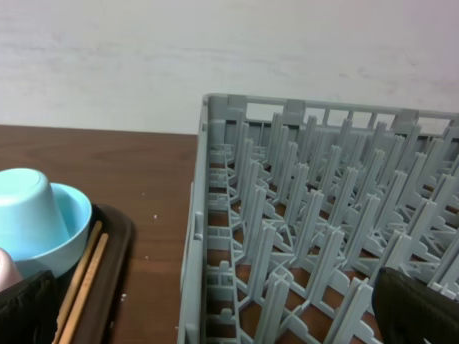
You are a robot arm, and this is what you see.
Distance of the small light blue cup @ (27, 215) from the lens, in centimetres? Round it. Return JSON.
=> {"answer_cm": 26}
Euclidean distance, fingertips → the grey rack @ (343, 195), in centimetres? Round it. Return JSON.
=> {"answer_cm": 29}
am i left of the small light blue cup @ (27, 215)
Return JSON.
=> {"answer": false}
